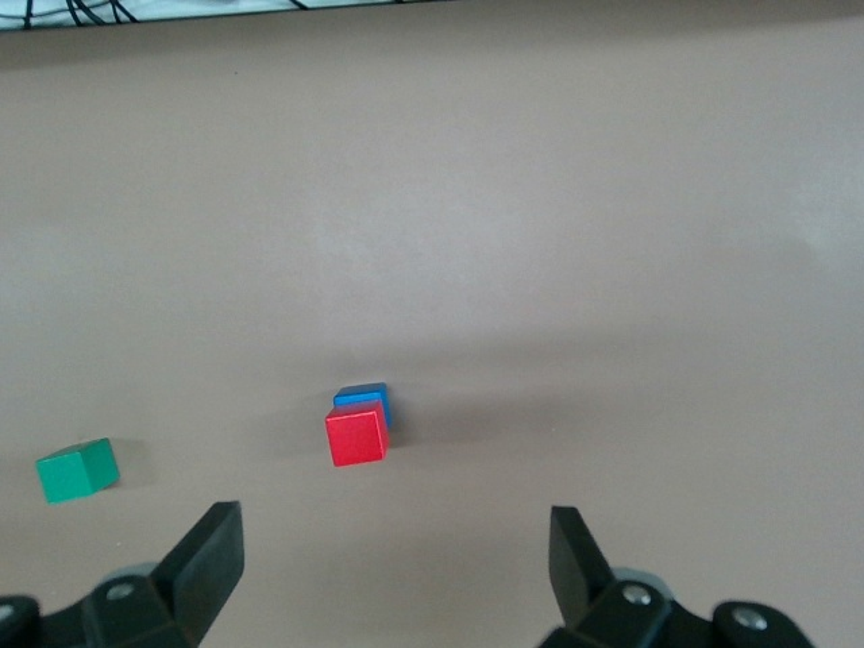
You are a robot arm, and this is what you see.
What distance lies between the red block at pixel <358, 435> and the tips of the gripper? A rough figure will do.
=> 33 cm
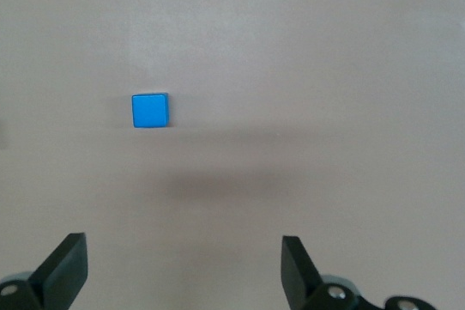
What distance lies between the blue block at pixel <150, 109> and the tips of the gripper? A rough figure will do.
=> 35 cm
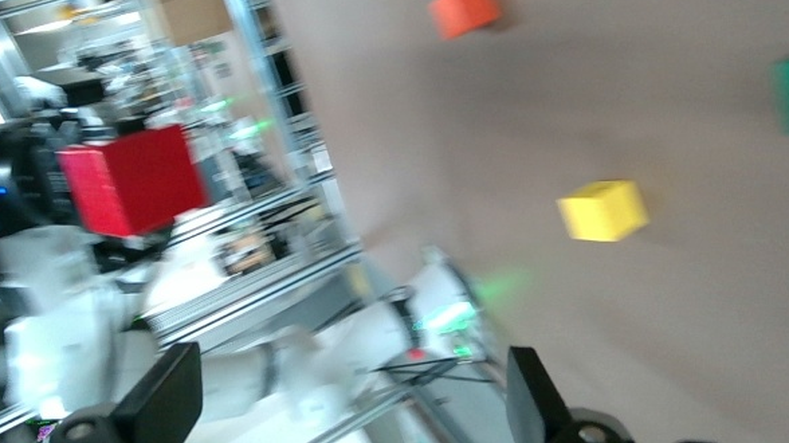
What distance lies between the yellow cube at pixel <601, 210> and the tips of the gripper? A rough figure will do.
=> 42 cm
